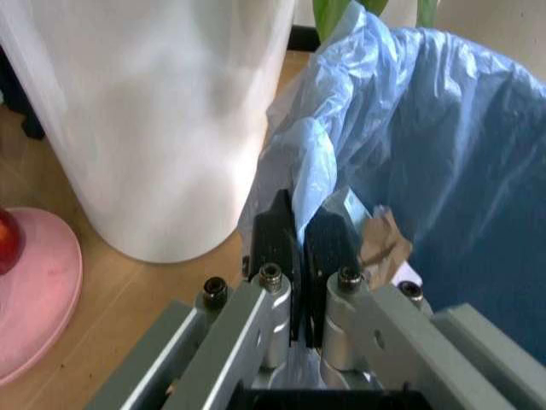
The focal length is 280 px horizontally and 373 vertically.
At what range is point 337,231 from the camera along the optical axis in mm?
109

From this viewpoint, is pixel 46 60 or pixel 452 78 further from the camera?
pixel 46 60

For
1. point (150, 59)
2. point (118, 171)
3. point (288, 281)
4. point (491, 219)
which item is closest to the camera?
point (288, 281)

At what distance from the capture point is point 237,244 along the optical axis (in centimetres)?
55.6

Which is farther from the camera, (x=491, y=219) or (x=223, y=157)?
(x=223, y=157)

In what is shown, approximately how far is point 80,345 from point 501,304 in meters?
0.525

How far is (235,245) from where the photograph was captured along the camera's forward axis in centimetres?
55.3

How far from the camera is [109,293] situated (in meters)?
0.460

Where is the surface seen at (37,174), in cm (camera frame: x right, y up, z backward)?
(-44.7, 4.4, -52.3)

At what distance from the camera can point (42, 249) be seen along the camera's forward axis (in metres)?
0.454

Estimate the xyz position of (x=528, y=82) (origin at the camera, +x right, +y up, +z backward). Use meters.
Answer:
(0.159, 0.057, -0.172)

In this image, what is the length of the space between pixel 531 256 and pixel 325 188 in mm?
198

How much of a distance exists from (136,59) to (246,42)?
10.7cm

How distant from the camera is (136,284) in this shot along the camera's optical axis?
0.475 meters

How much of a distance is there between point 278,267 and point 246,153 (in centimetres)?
34.0

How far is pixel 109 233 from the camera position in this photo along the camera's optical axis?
0.461 meters

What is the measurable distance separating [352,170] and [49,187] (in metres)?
0.563

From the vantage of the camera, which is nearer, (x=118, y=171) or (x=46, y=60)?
(x=46, y=60)

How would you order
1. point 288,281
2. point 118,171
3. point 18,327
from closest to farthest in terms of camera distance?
1. point 288,281
2. point 118,171
3. point 18,327

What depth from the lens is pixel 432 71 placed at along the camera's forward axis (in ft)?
0.552

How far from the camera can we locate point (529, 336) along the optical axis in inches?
8.25

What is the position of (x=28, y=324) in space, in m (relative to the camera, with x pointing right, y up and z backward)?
(-0.362, -0.132, -0.409)

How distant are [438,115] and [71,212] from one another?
0.579 metres
